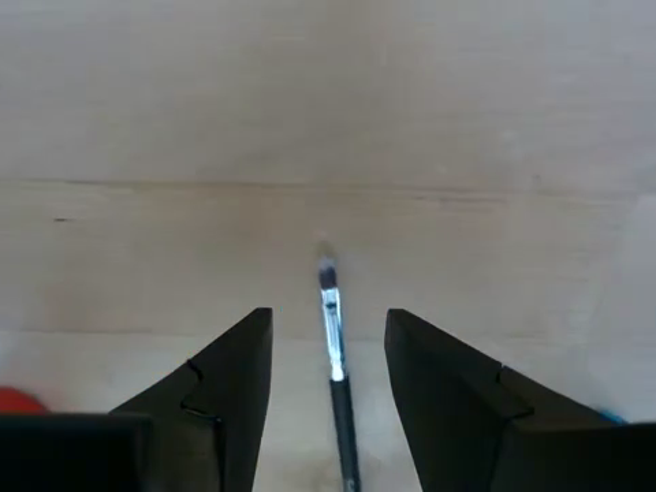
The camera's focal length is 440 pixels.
Prompt: How far do the arm's fingertips sit from the brush seen at [334, 362], in inches?
Response: 1.1

